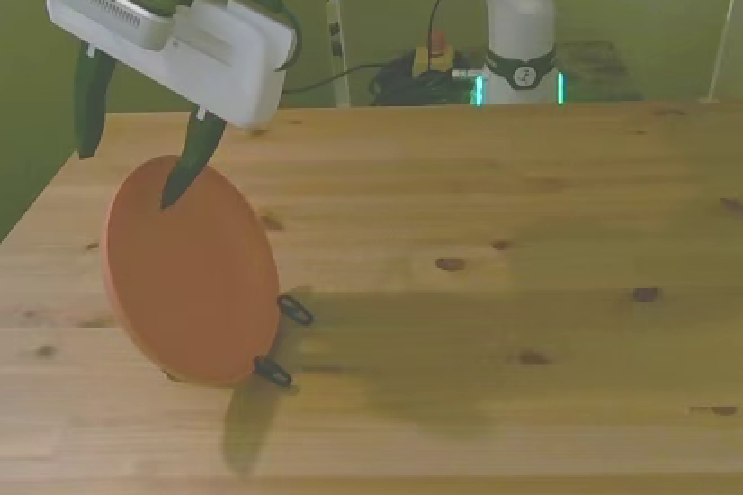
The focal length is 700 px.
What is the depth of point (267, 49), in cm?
48.1
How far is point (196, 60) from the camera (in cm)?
50.0
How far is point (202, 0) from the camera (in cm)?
48.8
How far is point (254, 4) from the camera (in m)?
0.491
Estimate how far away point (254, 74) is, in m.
0.486
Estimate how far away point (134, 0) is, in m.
0.511
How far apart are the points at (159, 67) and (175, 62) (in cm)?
1.5
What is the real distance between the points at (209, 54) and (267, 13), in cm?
5.1
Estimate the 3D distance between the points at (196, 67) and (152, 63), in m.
0.040
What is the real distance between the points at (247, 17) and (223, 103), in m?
0.065
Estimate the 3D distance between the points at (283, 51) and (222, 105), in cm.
6.0
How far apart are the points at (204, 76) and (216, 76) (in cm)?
1.1
